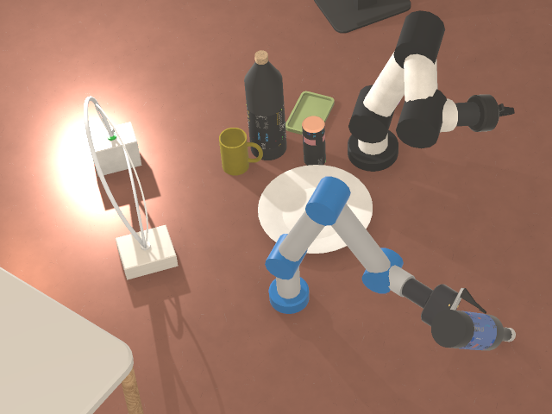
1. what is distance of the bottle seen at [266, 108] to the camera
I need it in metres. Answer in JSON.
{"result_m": 3.43}
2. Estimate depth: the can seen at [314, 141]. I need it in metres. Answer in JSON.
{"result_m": 3.47}
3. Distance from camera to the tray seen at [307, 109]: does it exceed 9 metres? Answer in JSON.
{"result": false}
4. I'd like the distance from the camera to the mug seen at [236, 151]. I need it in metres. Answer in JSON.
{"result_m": 3.48}
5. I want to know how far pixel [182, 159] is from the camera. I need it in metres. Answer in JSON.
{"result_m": 3.59}
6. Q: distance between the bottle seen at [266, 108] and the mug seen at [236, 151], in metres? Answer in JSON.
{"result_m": 0.13}
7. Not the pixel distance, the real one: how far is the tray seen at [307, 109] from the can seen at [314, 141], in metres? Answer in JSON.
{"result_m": 0.22}
